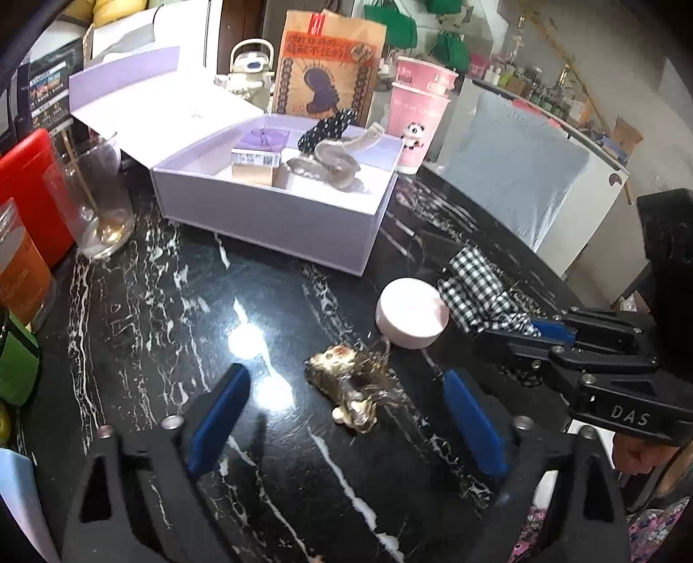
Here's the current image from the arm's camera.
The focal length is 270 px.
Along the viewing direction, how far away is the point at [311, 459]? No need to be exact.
About 0.12 m.

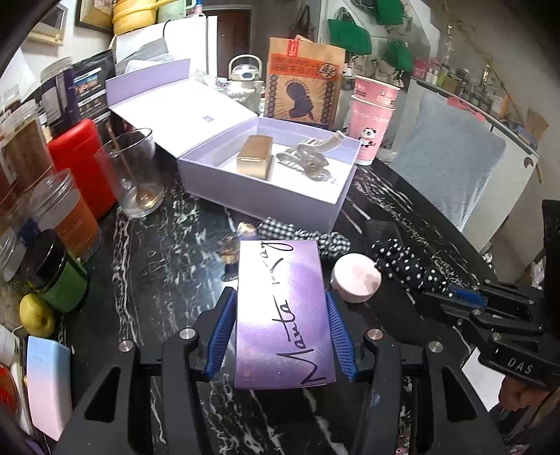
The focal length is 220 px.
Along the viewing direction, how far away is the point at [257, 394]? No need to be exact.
About 0.14 m.

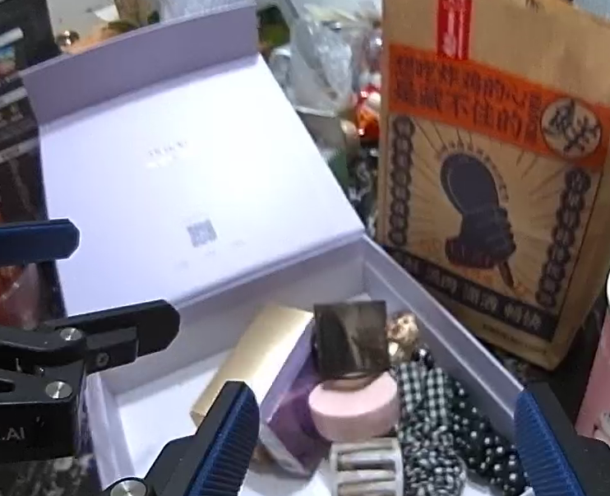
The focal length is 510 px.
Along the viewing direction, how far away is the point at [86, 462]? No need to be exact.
About 0.31 m.

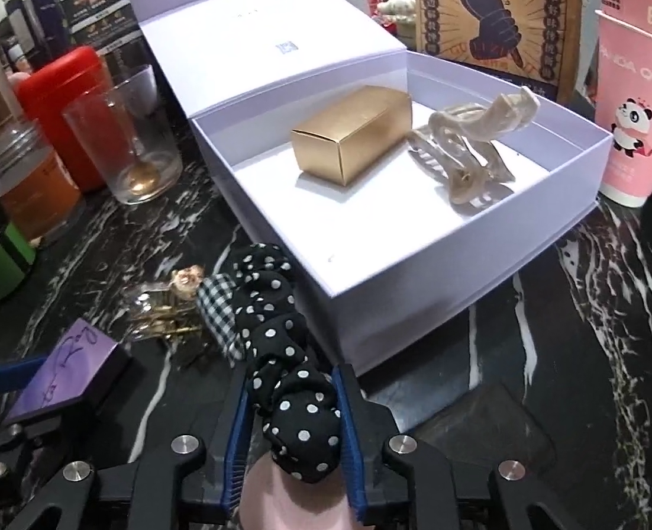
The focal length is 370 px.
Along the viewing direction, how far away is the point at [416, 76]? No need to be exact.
About 0.32 m.

